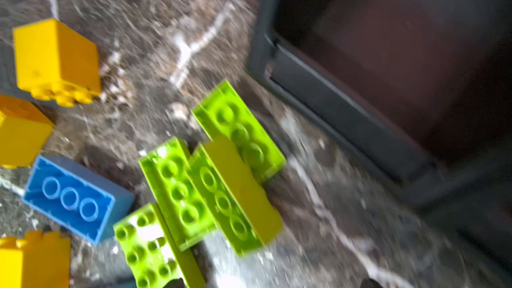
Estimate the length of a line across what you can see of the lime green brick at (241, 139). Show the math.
Actual span ≈ 6.6 cm
Opposite edges: (208, 96), (270, 177)
Span in pixels = √((270 − 208)² + (177 − 96)²) = 102 px
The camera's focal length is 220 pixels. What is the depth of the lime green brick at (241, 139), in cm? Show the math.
Depth = focal length × actual span ÷ span in pixels = 220 × 6.6 ÷ 102 = 14.2 cm
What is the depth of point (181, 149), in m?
0.151
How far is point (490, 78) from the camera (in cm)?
13.7
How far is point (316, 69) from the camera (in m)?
0.111
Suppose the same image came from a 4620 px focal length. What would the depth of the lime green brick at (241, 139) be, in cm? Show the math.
Depth = focal length × actual span ÷ span in pixels = 4620 × 6.6 ÷ 102 = 298.9 cm
